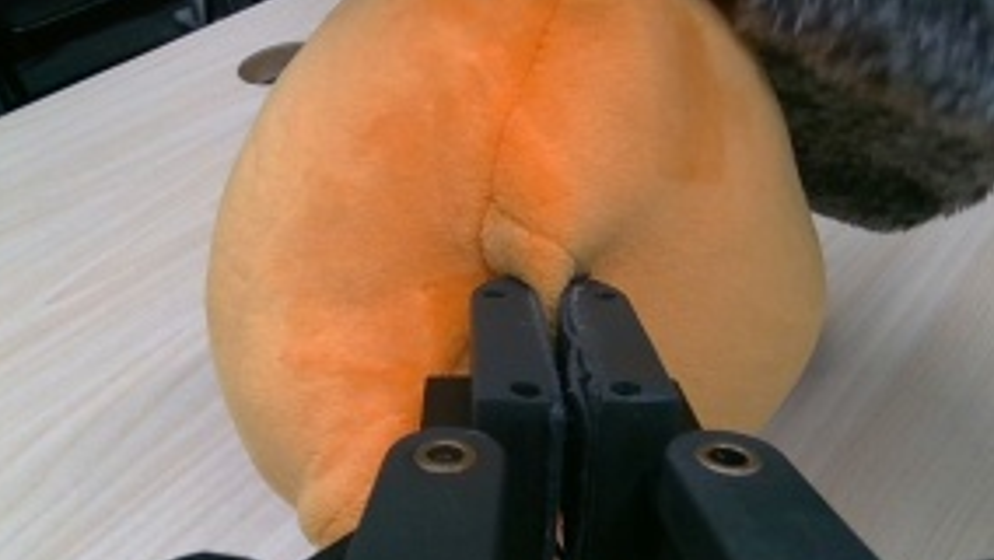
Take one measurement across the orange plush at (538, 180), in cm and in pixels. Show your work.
Actual size ≈ 10.0 cm
Edge pixels: (212, 267), (780, 117)
Size in the image = √((780 - 212)² + (267 - 117)²) = 587 px
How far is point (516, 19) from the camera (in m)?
0.118
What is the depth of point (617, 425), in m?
0.077
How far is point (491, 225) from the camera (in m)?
0.103
